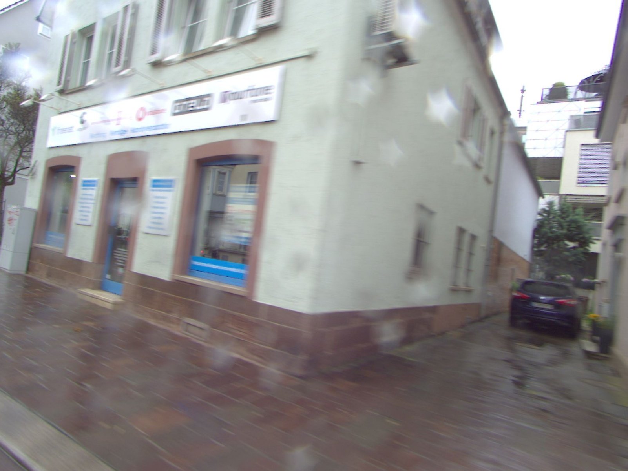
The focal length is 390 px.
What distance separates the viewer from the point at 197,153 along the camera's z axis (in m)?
5.89

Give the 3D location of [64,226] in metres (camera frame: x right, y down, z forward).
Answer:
(-6.13, -0.22, 9.57)

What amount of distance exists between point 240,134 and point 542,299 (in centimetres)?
987

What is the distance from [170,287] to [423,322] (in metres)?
4.73

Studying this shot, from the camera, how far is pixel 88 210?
25.2ft

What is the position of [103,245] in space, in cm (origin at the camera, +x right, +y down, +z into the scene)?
(-398, 18, 730)

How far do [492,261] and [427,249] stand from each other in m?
5.97

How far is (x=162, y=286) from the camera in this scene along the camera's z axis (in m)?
6.01

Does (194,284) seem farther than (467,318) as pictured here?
No

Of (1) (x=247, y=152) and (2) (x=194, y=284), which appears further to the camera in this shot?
(2) (x=194, y=284)

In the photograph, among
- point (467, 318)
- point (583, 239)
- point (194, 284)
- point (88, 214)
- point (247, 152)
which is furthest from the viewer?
point (583, 239)

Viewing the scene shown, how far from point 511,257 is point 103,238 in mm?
14410

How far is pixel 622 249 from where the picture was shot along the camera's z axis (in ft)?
27.5

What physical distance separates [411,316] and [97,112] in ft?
23.8

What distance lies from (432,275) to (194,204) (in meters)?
4.77

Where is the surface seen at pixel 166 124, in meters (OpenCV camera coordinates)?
(-2.42, -1.75, 6.41)

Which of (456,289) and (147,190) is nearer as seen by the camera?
(147,190)

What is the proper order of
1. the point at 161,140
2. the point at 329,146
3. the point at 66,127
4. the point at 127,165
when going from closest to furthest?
the point at 329,146 < the point at 161,140 < the point at 127,165 < the point at 66,127

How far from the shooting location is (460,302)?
9.61 metres

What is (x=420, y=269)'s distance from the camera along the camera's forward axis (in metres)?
7.54

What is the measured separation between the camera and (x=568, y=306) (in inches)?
420

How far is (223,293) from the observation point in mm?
5224

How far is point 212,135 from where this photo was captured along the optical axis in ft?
18.9
